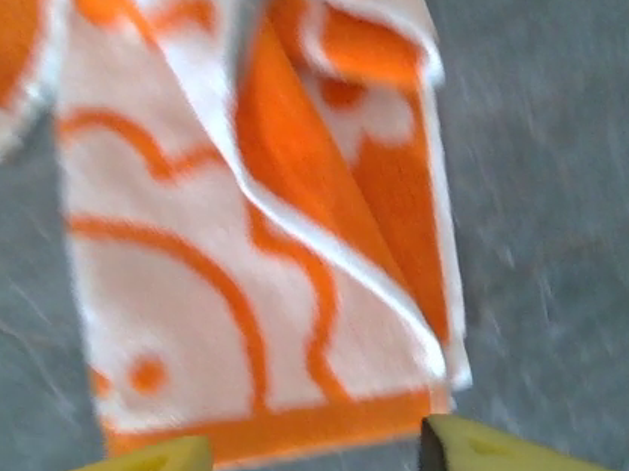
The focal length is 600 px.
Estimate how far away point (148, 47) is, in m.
0.187
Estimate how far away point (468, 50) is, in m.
0.214
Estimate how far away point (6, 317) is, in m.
0.186
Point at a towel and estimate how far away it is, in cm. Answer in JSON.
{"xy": [217, 24], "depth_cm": 16.2}
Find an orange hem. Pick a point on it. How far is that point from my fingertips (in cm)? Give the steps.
Where the fingertips would meet: pixel (313, 449), depth ≈ 9.4 cm
Orange hem: pixel (291, 432), depth ≈ 18.4 cm
Forward = object depth - fingertip depth = 18.4 - 9.4 = 9.0 cm
Right of the fingertips ≈ -0.6 cm
Down from the fingertips ≈ 2.8 cm
Straight-line distance = √(forward² + right² + down²) = √(9.0² + (-0.6)² + 2.8²) = 9.4 cm
